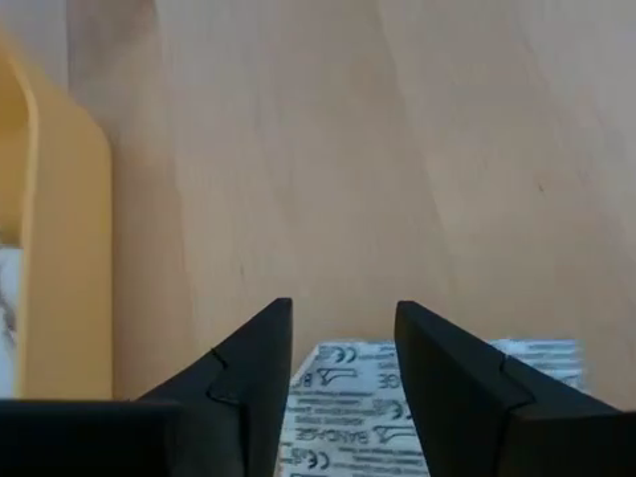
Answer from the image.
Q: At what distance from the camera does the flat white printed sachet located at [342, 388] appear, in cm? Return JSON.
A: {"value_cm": 13.6}
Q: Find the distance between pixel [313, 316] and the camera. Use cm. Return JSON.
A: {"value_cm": 14.5}
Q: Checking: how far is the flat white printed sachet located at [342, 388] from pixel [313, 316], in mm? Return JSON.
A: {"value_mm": 25}
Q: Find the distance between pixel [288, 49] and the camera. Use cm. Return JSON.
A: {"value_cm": 17.0}
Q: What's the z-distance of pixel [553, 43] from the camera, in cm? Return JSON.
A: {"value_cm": 14.9}
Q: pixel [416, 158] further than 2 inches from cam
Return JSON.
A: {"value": true}
